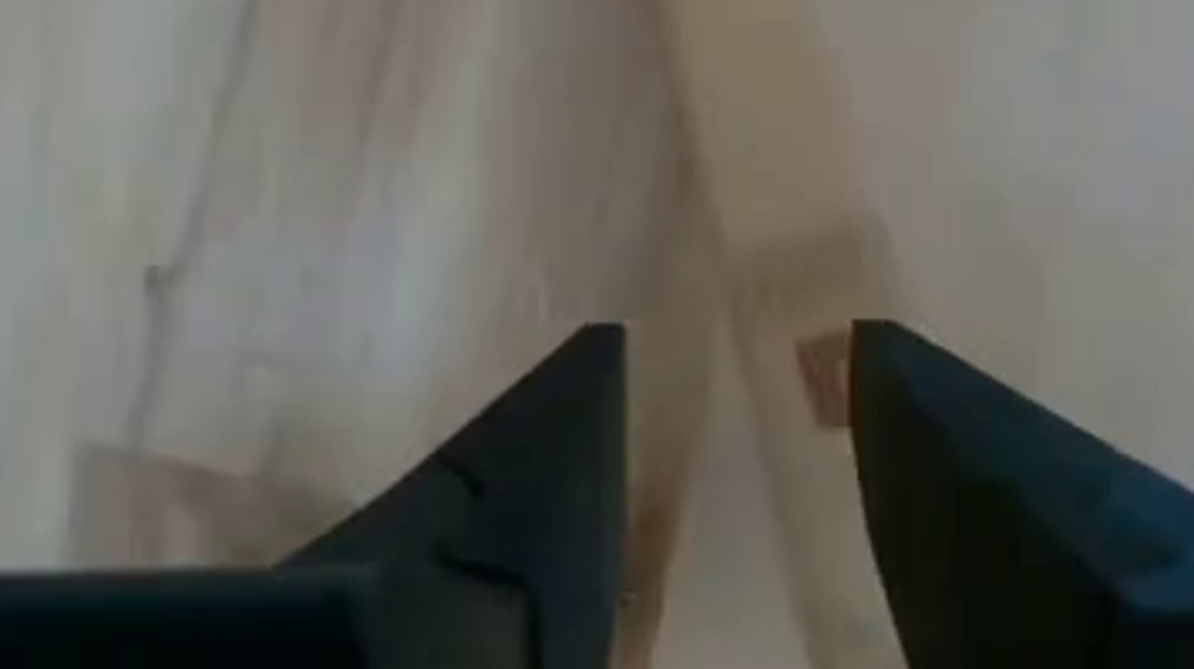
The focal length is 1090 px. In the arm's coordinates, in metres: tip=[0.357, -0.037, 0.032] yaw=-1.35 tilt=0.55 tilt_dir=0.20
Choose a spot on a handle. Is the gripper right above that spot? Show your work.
Handle: at (724, 72)
Where the gripper would land: (720, 381)
Error right in the image ≈ 0.001 m
Error up in the image ≈ 0.043 m
Image right, in the arm's axes = (cos(yaw), sin(yaw)) = (cos(-1.35), sin(-1.35)) = (0.219, -0.976)
Image up, in the arm's axes = (-sin(yaw), cos(yaw)) = (0.976, 0.219)
Move = error right × image right + error up × image up = 0.001 × (0.219, -0.976) + 0.043 × (0.976, 0.219) = (0.042, 0.008) m
Target = tip + move = (0.357, -0.037) + (0.042, 0.008) = (0.399, -0.029) m
Distance to move = √(0.042² + 0.008²) = 0.043 m
Lined up (within 0.02 m)? 0.043 ≥ 0.02, so no
